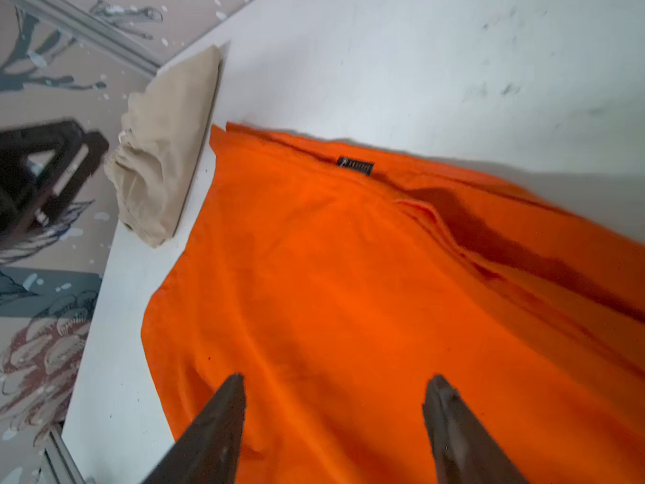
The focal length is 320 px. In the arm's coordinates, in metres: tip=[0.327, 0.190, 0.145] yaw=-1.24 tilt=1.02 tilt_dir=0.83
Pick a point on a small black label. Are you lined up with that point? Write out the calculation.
Small black label: pixel (363, 166)
Going straight down, the gripper lands at: (462, 366)
Offset right in the image ≈ -0.061 m
Offset up in the image ≈ 0.143 m
Image right, in the arm's axes = (cos(yaw), sin(yaw)) = (cos(-1.24), sin(-1.24)) = (0.325, -0.946)
Image up, in the arm's axes = (-sin(yaw), cos(yaw)) = (0.946, 0.325)
Move = offset right · image right + offset up · image up = -0.061 · (0.325, -0.946) + 0.143 · (0.946, 0.325) = (0.115, 0.104) m
New position = tip + move = (0.327, 0.190) + (0.115, 0.104) = (0.442, 0.294) m
Length of the move = √(0.115² + 0.104²) = 0.155 m
Lined up (within 0.02 m)? 0.155 ≥ 0.02, so no
